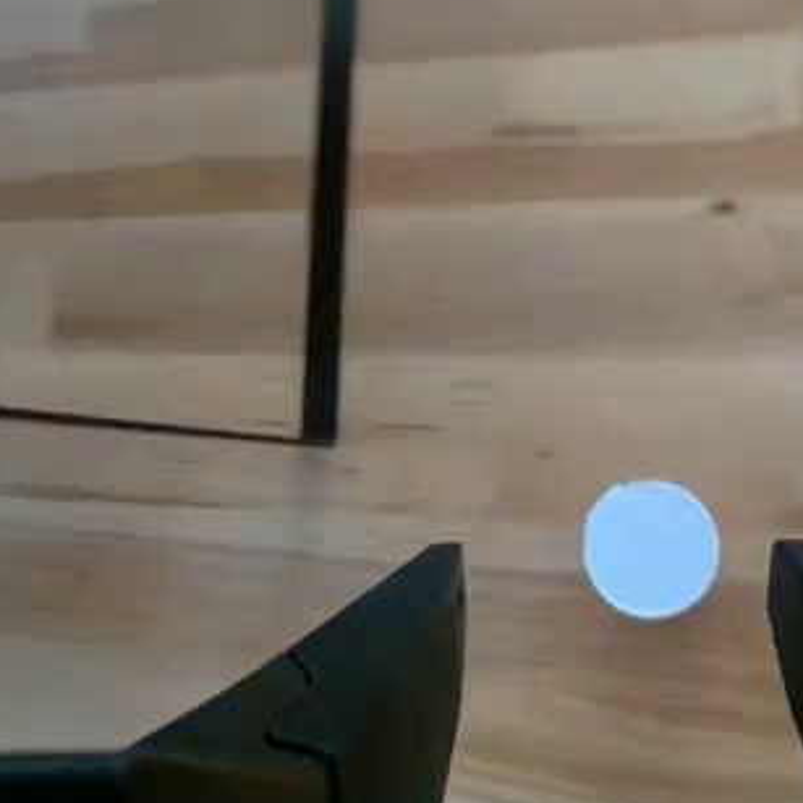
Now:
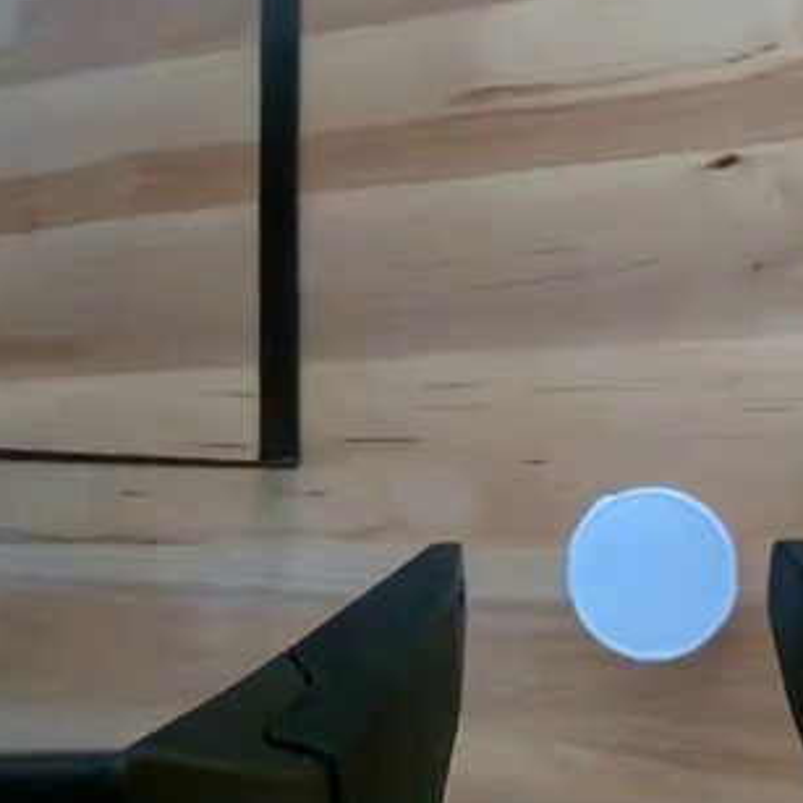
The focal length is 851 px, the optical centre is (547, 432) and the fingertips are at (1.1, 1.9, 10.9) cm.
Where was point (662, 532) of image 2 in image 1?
[661, 517]
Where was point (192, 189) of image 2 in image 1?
[248, 194]
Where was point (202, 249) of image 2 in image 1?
[255, 249]
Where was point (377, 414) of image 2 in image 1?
[409, 404]
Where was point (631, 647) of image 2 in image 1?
[632, 607]
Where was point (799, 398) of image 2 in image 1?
[775, 413]
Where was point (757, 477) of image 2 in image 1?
[738, 477]
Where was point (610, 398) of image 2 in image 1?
[616, 403]
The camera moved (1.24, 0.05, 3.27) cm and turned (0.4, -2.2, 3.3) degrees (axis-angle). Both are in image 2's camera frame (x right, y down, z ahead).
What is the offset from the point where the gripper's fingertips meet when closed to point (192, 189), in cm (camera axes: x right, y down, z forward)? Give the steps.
Same point in image 1: (248, 194)
Lens distortion: small
Corrected for the turn = (248, 194) rotated by (-0.4, 2.2, -3.3) degrees = (272, 220)
Shift in x = 272 − 192 = 80 px
Pixels from centre = 272 − 547 = -275 px
Depth = (focal length × move right − pixels from centre × move ahead) ÷ shift = (851 × 1.24 − (-275) × 3.27) ÷ 80 = (1055.24 − (-899.25)) ÷ 80 = 1954.49 ÷ 80 = 24.4 cm
Right of the camera = (x − centre x) × depth ÷ focal length = (192 − 547) × 24.4 ÷ 851 = -10.2 cm
Down from the camera = (y − centre y) × depth ÷ focal length = (189 − 432) × 24.4 ÷ 851 = -7.0 cm
Offset = (right, down, depth) − fingertips = (-10.2, -7.0, 24.4) − (1.1, 1.9, 10.9) = (-11.3, -8.9, 13.5) cm
Would closing now pinch that exact spot? no
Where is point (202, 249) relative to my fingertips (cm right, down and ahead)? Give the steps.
Same point in image 1: (255, 249)
Lens distortion: small
Corrected for the turn = (255, 249) rotated by (-0.4, 2.2, -3.3) degrees = (282, 273)
Shift in x = 282 − 202 = 80 px
Pixels from centre = 282 − 547 = -265 px
Depth = (focal length × move right − pixels from centre × move ahead) ÷ shift = (851 × 1.24 − (-265) × 3.27) ÷ 80 = (1055.24 − (-866.55)) ÷ 80 = 1921.79 ÷ 80 = 24.0 cm
Right of the camera = (x − centre x) × depth ÷ focal length = (202 − 547) × 24.0 ÷ 851 = -9.7 cm
Down from the camera = (y − centre y) × depth ÷ focal length = (249 − 432) × 24.0 ÷ 851 = -5.2 cm
Offset = (right, down, depth) − fingertips = (-9.7, -5.2, 24.0) − (1.1, 1.9, 10.9) = (-10.8, -7.1, 13.1) cm
Would closing now pinch that exact spot? no
